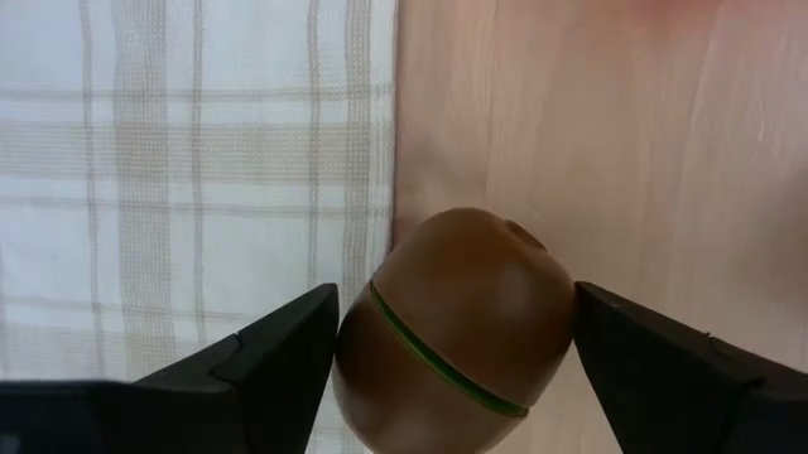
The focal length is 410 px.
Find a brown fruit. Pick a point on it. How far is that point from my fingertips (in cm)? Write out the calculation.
Where the fingertips would meet: at (445, 302), depth ≈ 11.0 cm
Brown fruit: at (456, 332), depth ≈ 8.2 cm
Ahead = object depth − fingertip depth = 8.2 − 11.0 = -2.8 cm
Right of the fingertips ≈ 0.0 cm
Down from the fingertips ≈ 0.1 cm
Total distance = √(ahead² + right² + down²) = √((-2.8)² + 0.0² + 0.1²) = 2.8 cm
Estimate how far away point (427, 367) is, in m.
0.082
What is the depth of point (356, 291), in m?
0.120
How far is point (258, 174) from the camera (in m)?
0.120
